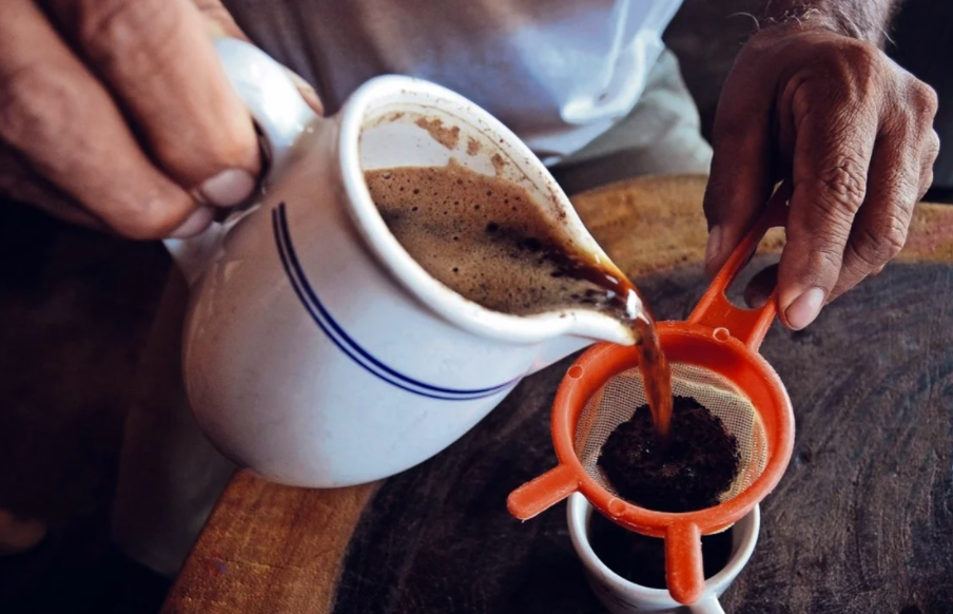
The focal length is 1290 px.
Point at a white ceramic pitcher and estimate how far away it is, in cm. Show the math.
Location: (353, 292)
Endpoints: (328, 485), (385, 77)
Apparent size = √((385 - 328)² + (485 - 77)²) = 412 px
Real size ≈ 12.0 cm
Distance = focal length · real size / apparent size = 1290 · 12.0 / 412 = 37.6 cm
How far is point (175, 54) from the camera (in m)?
0.366
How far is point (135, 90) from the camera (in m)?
0.371
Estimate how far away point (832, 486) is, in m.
0.519
